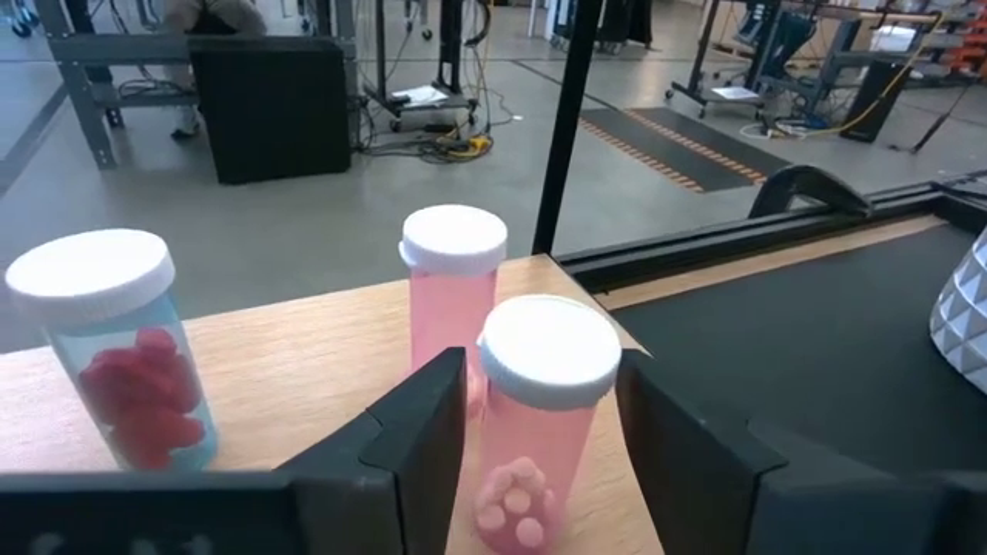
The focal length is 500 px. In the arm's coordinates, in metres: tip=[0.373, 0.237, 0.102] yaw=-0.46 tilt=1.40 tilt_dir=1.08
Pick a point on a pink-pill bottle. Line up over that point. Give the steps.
Pink-pill bottle: pixel (532, 424)
Spot straight below the gripper: (544, 369)
Gap right in the picture ~ -0.004 m
Gap up in the picture ~ -0.019 m
Picture right, in the arm's axes = (cos(yaw), sin(yaw)) = (cos(-0.46), sin(-0.46)) = (0.896, -0.444)
Picture up, in the arm's axes = (-sin(yaw), cos(yaw)) = (0.444, 0.896)
Move = gap right * picture right + gap up * picture up = -0.004 * (0.896, -0.444) + (-0.019) * (0.444, 0.896) = (-0.012, -0.015) m
New position = tip + move = (0.373, 0.237) + (-0.012, -0.015) = (0.361, 0.222) m
Distance to move = sqrt((-0.012)**2 + (-0.015)**2) = 0.019 m
Already lined up (within 0.02 m)? 0.019 < 0.02, so yes
